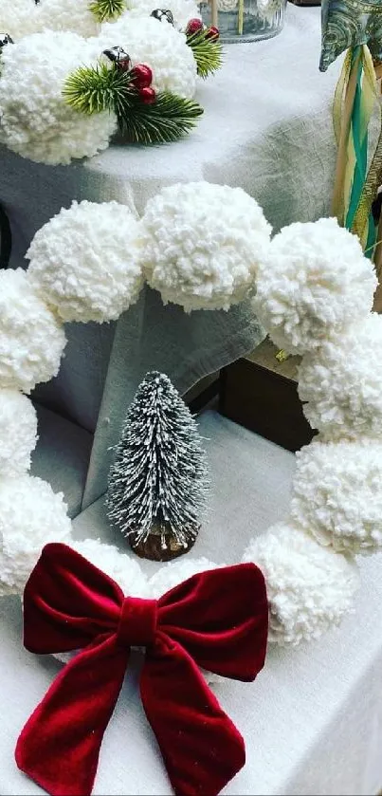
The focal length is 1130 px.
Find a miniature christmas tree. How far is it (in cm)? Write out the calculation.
Position in the image: (157, 473)
Edge pixels: (157, 559), (159, 373)
Span in the image = √((159 − 157)² + (559 − 373)²) = 186 px
Physical span ≈ 13.7 cm
Depth = focal length × physical span / span in the image = 1130 × 13.7 / 186 = 83.2 cm
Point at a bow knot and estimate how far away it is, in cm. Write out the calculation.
Position in the image: (137, 622)
Edge pixels: (133, 646), (141, 600)
Span in the image = √((141 − 133)² + (646 − 600)²) = 47 px
Physical span ≈ 3.0 cm
Depth = focal length × physical span / span in the image = 1130 × 3.0 / 47 = 72.1 cm
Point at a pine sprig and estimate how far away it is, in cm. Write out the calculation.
Position in the image: (130, 104)
Edge pixels: (66, 80), (191, 128)
Span in the image = √((191 − 66)² + (128 − 80)²) = 134 px
Physical span ≈ 9.5 cm
Depth = focal length × physical span / span in the image = 1130 × 9.5 / 134 = 80.1 cm
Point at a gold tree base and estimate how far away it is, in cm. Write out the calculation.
Position in the image: (156, 546)
Edge pixels: (130, 546), (193, 545)
Span in the image = √((193 − 130)² + (546 − 545)²) = 63 px
Physical span ≈ 4.8 cm
Depth = focal length × physical span / span in the image = 1130 × 4.8 / 63 = 86.1 cm
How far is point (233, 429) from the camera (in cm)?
99.4
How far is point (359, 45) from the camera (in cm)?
82.9
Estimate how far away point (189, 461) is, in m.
0.84
